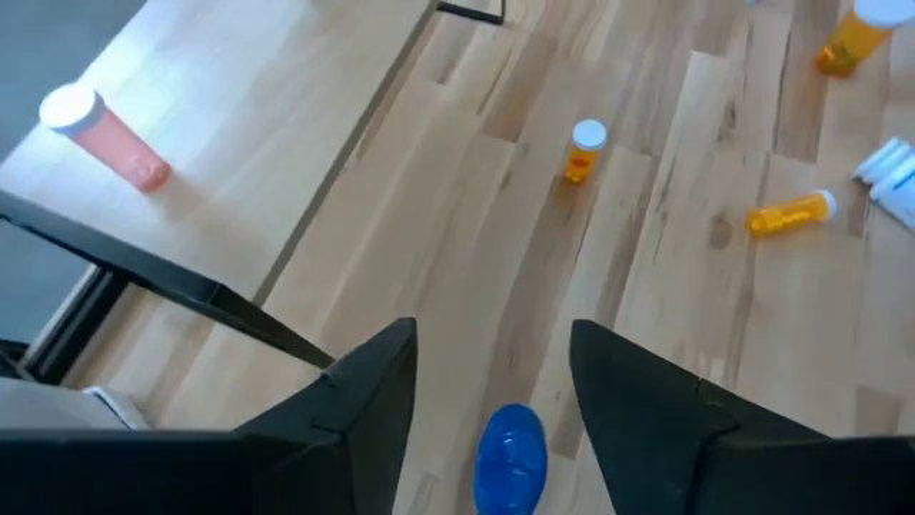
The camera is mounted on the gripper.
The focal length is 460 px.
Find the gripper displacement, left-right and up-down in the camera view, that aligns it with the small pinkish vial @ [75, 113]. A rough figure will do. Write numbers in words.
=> Nineteen centimetres to the left, then five centimetres up
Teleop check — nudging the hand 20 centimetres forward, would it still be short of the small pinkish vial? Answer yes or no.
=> No
